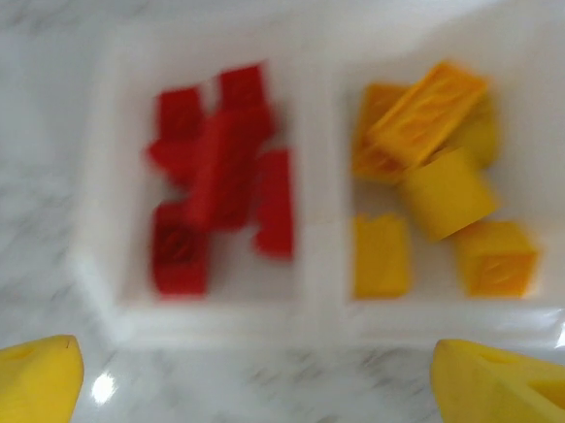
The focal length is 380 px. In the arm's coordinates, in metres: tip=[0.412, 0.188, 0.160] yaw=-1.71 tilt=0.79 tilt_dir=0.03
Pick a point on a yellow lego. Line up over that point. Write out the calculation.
Yellow lego: at (497, 255)
Where the gripper would land: (298, 353)
Gap right in the image ~ 0.105 m
Gap up in the image ~ 0.048 m
Image right, in the arm's axes = (cos(yaw), sin(yaw)) = (cos(-1.71), sin(-1.71)) = (-0.139, -0.990)
Image up, in the arm's axes = (-sin(yaw), cos(yaw)) = (0.990, -0.139)
Move = gap right * image right + gap up * image up = 0.105 * (-0.139, -0.990) + 0.048 * (0.990, -0.139) = (0.033, -0.111) m
Goal = tip + move = (0.412, 0.188) + (0.033, -0.111) = (0.445, 0.077) m
Distance to move = sqrt(0.033**2 + (-0.111)**2) = 0.116 m
Lined up before moving (within 0.02 m)? 0.116 >= 0.02, so no
